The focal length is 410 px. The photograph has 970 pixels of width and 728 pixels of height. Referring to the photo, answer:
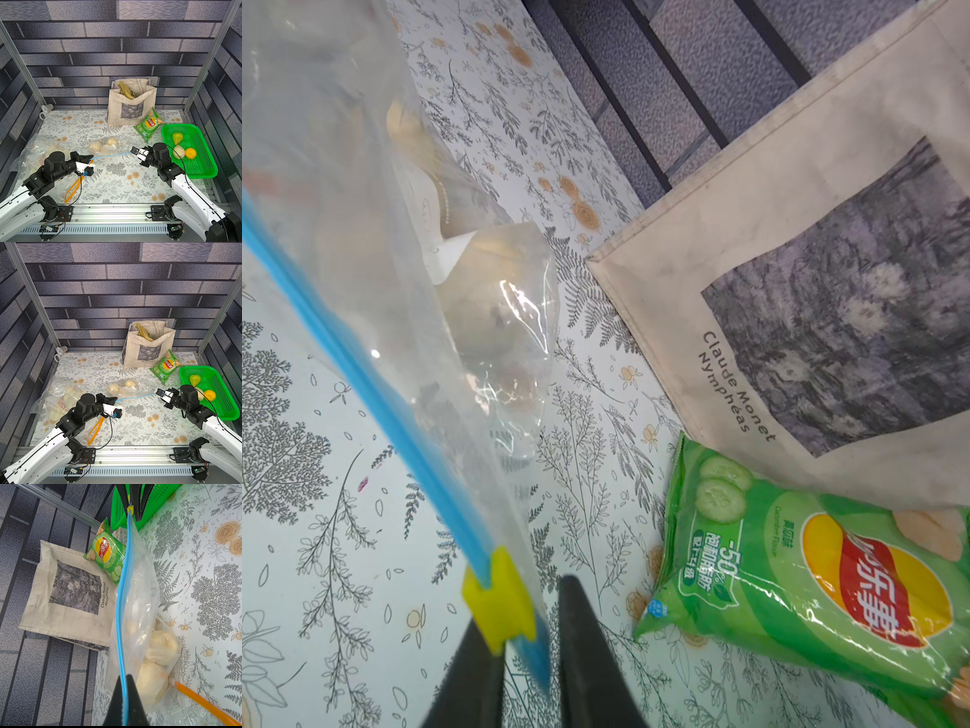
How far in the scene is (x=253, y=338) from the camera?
0.201 m

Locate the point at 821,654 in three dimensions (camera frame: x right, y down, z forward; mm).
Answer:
(127, 166, 278)

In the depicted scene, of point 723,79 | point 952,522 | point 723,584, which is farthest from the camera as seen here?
point 723,79

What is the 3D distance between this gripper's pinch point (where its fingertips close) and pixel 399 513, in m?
0.164

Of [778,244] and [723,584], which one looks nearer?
[723,584]

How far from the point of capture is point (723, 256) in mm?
379

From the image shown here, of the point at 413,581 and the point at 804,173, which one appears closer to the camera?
the point at 413,581

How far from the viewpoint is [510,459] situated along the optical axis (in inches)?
11.10

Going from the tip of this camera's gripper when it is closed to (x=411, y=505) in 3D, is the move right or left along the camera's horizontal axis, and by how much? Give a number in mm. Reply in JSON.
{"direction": "left", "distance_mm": 98}

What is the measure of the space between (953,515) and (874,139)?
0.814 ft

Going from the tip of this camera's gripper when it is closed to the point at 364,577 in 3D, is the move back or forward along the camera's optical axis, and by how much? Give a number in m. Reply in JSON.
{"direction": "forward", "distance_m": 0.101}

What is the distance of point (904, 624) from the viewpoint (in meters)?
0.269

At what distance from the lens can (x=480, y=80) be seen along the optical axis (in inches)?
18.51

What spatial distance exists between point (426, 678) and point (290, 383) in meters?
0.168

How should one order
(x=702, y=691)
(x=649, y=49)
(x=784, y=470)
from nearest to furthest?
(x=702, y=691) → (x=784, y=470) → (x=649, y=49)

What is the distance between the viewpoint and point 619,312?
1.446ft

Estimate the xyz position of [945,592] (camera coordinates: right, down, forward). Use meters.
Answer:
(0.197, 0.128, 0.287)

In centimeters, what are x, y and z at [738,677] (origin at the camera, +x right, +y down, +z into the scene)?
(9.7, 22.6, 33.9)

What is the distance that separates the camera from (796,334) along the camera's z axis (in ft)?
1.122

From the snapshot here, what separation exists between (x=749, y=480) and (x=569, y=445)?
0.138 metres

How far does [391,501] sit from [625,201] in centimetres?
46.8

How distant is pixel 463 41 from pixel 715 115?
12.99 inches

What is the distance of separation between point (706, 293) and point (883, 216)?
127 mm

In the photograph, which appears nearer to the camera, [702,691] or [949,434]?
[702,691]

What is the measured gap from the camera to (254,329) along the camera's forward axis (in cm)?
20.3

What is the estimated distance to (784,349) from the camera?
0.355m

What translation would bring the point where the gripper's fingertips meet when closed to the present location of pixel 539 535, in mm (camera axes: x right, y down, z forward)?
(-29, 58, 182)
